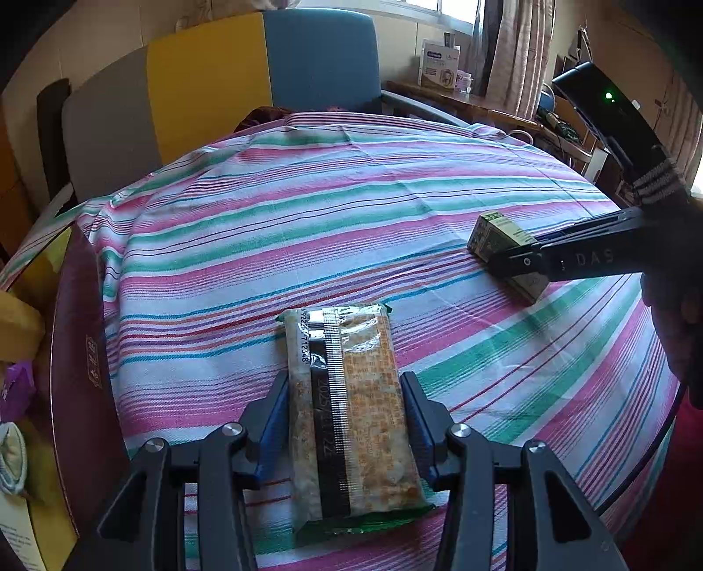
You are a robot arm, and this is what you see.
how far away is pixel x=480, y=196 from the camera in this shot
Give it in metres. About 0.254 metres
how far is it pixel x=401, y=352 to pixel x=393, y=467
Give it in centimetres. About 6.3 centimetres
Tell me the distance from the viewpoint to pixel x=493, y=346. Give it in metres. About 0.140 metres
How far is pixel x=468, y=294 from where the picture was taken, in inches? About 6.5 inches
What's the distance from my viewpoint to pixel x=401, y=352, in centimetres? About 13.8 centimetres
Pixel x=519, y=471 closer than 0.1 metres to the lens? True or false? True
